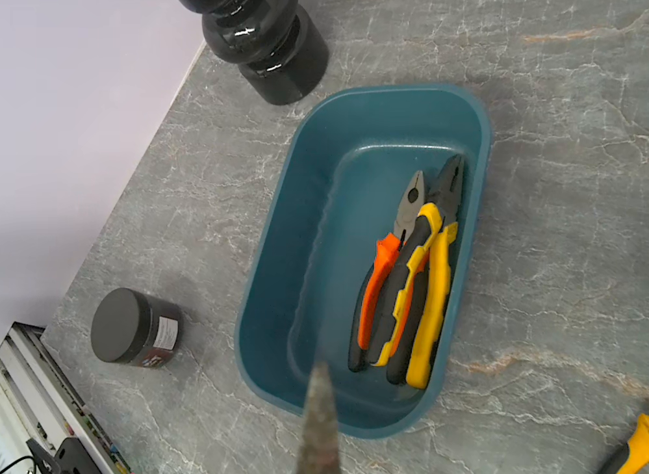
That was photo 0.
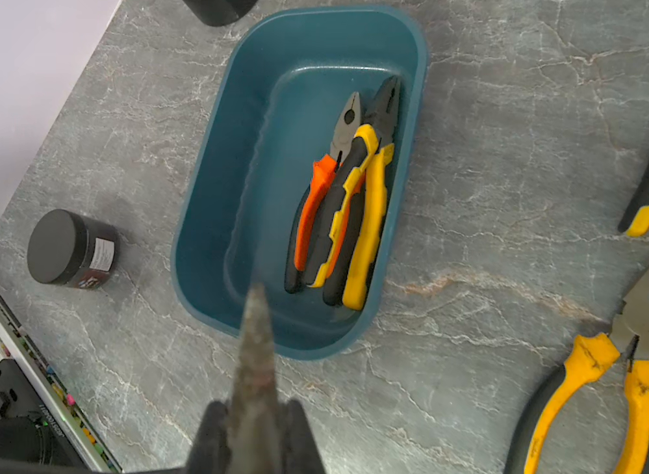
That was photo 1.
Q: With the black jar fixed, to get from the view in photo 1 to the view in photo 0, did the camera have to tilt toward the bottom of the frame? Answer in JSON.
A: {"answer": "no"}
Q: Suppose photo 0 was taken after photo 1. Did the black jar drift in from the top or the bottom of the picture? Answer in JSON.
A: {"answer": "the top"}
